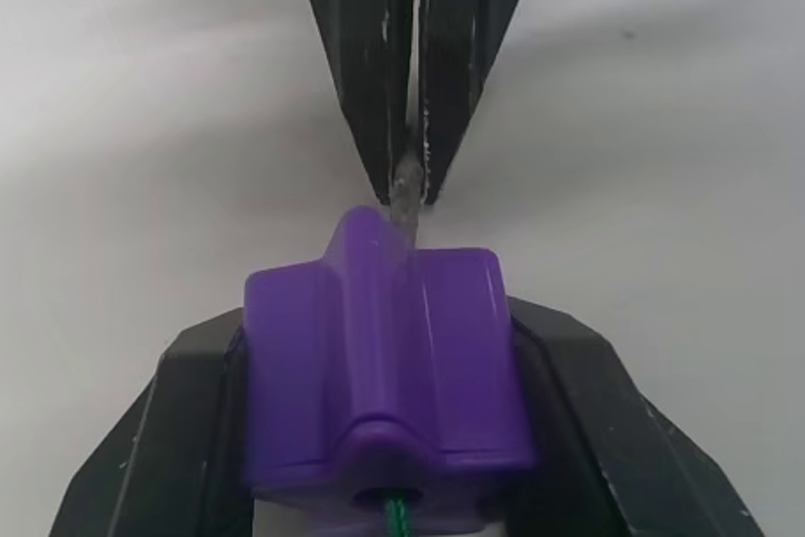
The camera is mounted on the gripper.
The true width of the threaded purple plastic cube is 1 inch.
